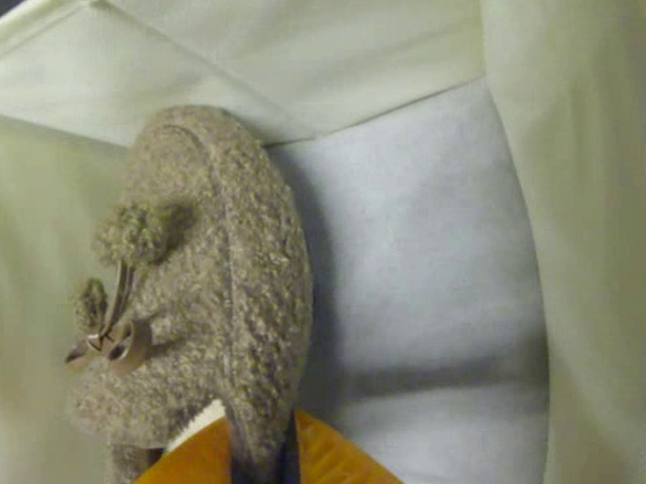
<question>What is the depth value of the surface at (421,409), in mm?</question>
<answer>~181 mm</answer>
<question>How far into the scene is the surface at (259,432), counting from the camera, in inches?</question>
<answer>~4.1 in</answer>
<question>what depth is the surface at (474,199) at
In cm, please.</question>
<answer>~17.4 cm</answer>
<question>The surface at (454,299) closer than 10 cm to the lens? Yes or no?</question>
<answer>No</answer>
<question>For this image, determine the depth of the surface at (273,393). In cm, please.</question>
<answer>~11.0 cm</answer>
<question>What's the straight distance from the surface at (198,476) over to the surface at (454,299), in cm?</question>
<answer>~12.8 cm</answer>
